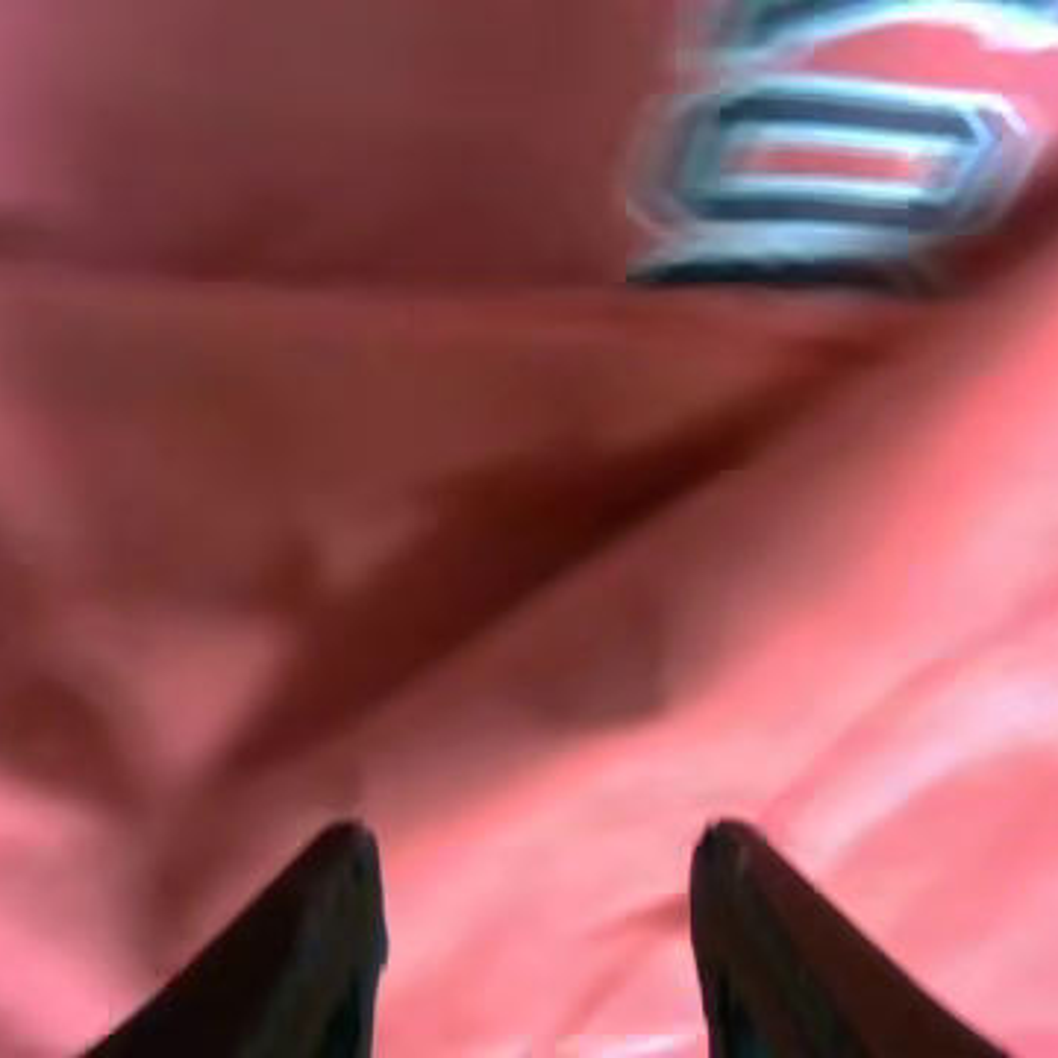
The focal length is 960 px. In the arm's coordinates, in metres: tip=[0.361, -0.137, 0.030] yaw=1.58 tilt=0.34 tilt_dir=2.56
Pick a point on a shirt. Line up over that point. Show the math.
Shirt: at (562, 559)
Where the gripper would land: (484, 735)
Gap right in the picture ≈ 0.010 m
Gap up in the picture ≈ 0.023 m
Picture right, in the arm's axes = (cos(yaw), sin(yaw)) = (cos(1.58), sin(1.58)) = (-0.009, 1.000)
Picture up, in the arm's axes = (-sin(yaw), cos(yaw)) = (-1.000, -0.009)
Move = gap right × picture right + gap up × picture up = 0.010 × (-0.009, 1.000) + 0.023 × (-1.000, -0.009) = (-0.023, 0.010) m
New position = tip + move = (0.361, -0.137) + (-0.023, 0.010) = (0.338, -0.127) m
Distance to move = √((-0.023)² + 0.010²) = 0.025 m
Lined up to begin with (within 0.02 m)? 0.025 ≥ 0.02, so no
